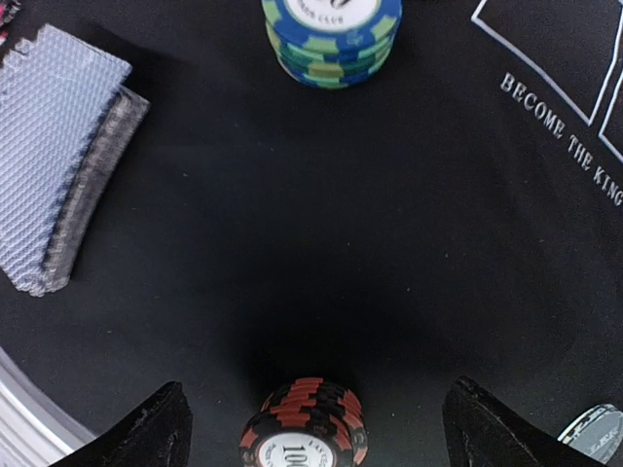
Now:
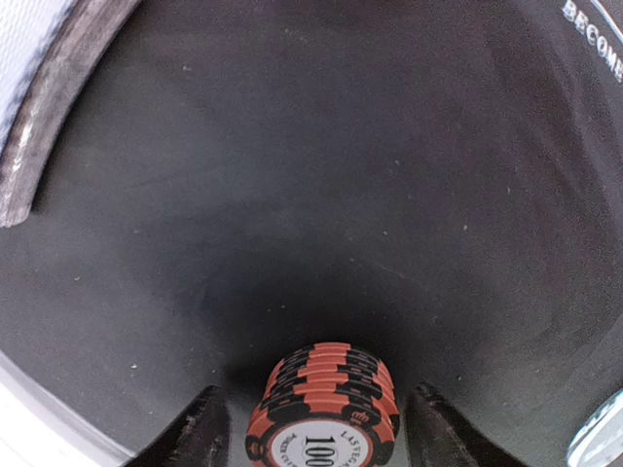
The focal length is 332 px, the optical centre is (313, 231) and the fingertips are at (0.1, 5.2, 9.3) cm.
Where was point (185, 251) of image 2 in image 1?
[194, 312]
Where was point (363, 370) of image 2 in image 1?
[330, 395]
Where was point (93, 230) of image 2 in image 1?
[121, 294]
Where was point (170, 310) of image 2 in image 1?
[183, 355]
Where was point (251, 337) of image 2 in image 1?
[247, 374]
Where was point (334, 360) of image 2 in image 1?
[307, 390]
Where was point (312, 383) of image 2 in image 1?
[286, 406]
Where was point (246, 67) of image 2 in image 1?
[232, 175]
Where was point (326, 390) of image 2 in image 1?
[293, 410]
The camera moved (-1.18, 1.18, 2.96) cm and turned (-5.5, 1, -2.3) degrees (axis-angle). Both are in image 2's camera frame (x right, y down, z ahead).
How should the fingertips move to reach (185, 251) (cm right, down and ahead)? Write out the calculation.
Same point in image 1: (194, 312)
Lens distortion: too large to triangulate
Depth: about 8.8 cm
Right of the camera: about -3.6 cm
Down from the camera: about 0.6 cm
Offset = (right, down, depth) - fingertips = (-3.6, 0.6, 8.8) - (0.1, 5.2, 9.3) = (-3.7, -4.6, -0.5) cm
Between the fingers? no
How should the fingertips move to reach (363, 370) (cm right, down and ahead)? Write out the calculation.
Same point in image 1: (330, 395)
Lens distortion: large, but it has little effect on this depth
With the camera's turn undone = (330, 395) rotated by (5.5, -1, 2.3) degrees = (318, 357)
Disparity in x = 318 - 363 = -45 px
Pixels from centre = 318 - 313 = 5 px
Depth = (focal length * move right - pixels from centre * move ahead) / disparity = (332 * (-1.18) - 5 * 2.96) / (-45) = (-391.76 - 14.8) / (-45) = -406.56 / (-45) = 9.0 cm
Right of the camera: about 1.5 cm
Down from the camera: about 4.0 cm
Offset = (right, down, depth) - fingertips = (1.5, 4.0, 9.0) - (0.1, 5.2, 9.3) = (1.4, -1.2, -0.3) cm
Between the fingers? maybe
